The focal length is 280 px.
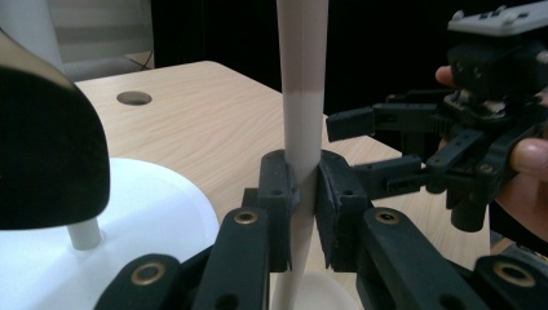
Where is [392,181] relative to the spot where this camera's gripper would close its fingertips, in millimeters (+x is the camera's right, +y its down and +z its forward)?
(59, 8, 50)

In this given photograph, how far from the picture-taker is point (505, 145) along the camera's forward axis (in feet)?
0.525

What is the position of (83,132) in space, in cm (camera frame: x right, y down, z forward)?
(-8.5, -1.0, 12.4)

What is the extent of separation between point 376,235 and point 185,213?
22.8 centimetres

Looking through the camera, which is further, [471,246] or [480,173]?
[471,246]

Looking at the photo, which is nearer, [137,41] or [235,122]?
[235,122]

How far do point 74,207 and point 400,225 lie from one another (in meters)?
0.141

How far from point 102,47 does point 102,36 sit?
5.2cm

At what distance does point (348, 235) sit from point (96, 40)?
1.746m

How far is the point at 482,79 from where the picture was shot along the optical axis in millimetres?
180

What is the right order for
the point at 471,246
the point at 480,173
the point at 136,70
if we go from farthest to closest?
the point at 136,70 > the point at 471,246 > the point at 480,173

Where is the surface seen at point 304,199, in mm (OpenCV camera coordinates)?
(10, 15, 94)

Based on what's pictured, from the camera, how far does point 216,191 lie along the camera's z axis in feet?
1.019

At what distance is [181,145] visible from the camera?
0.365m

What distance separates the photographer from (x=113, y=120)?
37.3 cm

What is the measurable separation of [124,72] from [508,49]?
6.833 feet

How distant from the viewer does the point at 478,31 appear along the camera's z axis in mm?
180

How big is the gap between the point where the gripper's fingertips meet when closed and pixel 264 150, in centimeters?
28.4

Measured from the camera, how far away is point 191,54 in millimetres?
1412

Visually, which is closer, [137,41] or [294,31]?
[294,31]

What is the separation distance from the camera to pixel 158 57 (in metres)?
1.351

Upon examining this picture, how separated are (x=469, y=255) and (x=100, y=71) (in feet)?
6.548

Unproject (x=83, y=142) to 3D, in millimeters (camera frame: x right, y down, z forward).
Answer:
(-86, -6, 125)

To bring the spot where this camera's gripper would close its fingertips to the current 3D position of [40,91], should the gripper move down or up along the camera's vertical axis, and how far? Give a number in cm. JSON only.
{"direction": "up", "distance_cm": 3.3}

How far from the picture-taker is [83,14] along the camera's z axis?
4.307 ft

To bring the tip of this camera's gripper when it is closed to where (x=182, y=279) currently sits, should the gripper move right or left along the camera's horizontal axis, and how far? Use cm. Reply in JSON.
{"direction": "left", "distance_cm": 2.9}

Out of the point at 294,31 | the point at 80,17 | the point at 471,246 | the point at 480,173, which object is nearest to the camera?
the point at 294,31
